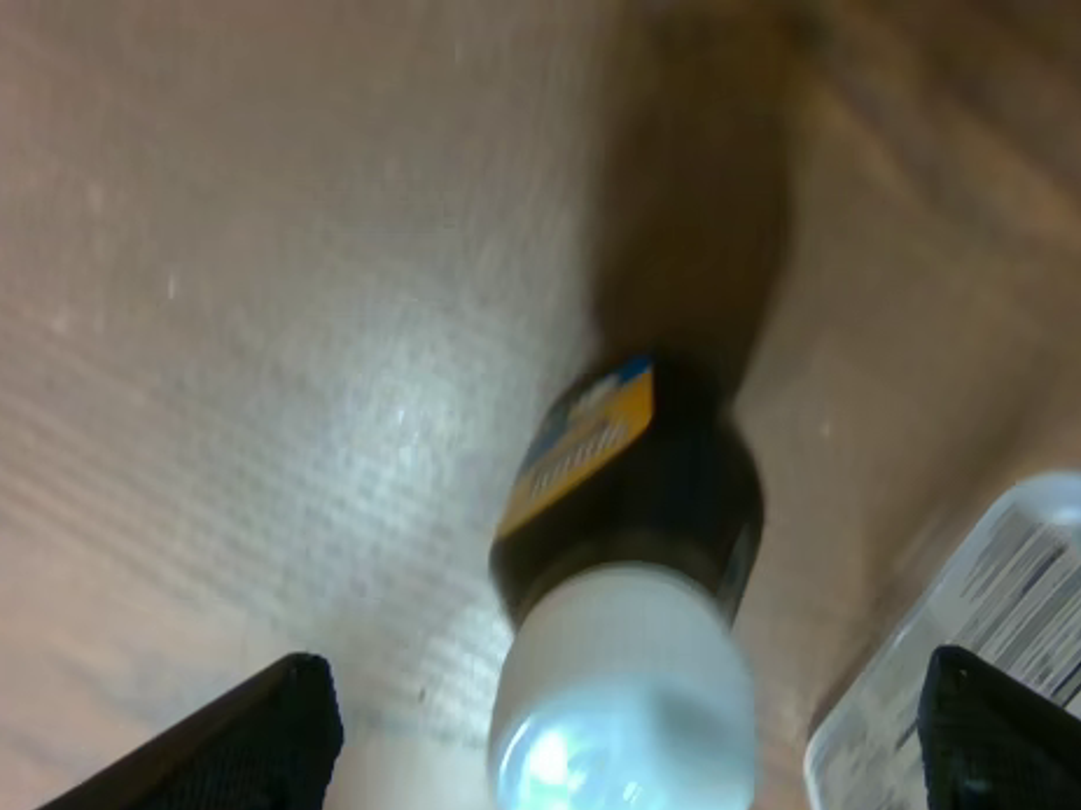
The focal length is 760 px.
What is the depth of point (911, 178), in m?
0.164
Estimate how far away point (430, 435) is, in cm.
18.6
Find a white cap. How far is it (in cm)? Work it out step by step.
Position in the image: (622, 720)
Endpoints: (498, 701), (752, 701)
Size in the image = 752 − 498 = 254 px
Actual size ≈ 2.8 cm
Distance from the camera = focal length × actual size ÷ size in the image = 760 × 2.8 ÷ 254 = 8.4 cm
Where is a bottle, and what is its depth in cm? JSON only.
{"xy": [629, 535], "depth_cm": 10.5}
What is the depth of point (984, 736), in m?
0.073
